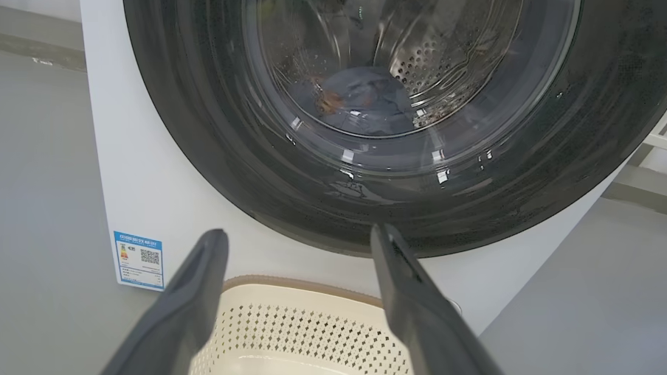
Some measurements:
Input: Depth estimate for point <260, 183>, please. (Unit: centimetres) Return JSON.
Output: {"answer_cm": 37.3}
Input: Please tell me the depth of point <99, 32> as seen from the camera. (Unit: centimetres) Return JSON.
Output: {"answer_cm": 32.3}
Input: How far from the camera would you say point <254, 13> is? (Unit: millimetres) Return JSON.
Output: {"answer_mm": 314}
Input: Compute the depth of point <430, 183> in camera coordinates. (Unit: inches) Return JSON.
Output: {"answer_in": 15.2}
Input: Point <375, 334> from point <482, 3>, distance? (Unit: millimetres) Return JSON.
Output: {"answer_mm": 416}
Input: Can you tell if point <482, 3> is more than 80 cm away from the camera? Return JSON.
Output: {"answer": false}
